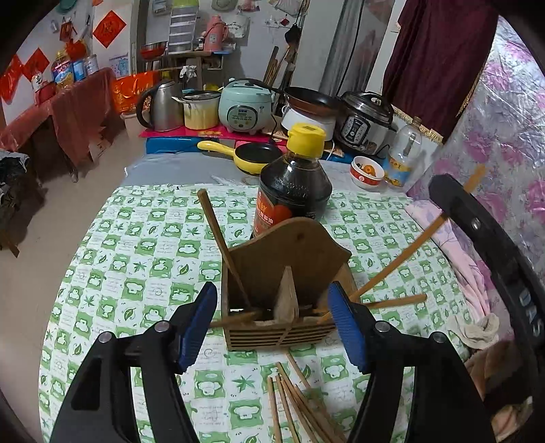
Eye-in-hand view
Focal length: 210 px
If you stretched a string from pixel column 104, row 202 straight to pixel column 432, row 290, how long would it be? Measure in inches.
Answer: 65.8 in
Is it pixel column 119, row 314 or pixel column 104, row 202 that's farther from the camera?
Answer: pixel column 104, row 202
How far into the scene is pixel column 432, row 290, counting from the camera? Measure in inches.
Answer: 15.4 in
